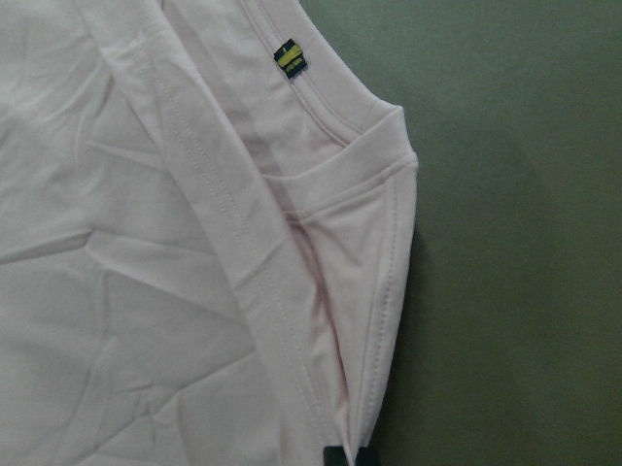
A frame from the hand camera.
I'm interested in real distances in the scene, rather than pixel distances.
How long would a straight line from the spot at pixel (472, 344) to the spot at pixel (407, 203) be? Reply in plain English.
About 2.6 inches.
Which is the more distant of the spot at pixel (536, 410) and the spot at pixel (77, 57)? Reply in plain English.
The spot at pixel (77, 57) is further.
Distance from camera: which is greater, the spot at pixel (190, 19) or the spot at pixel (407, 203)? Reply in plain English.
The spot at pixel (190, 19) is further away.
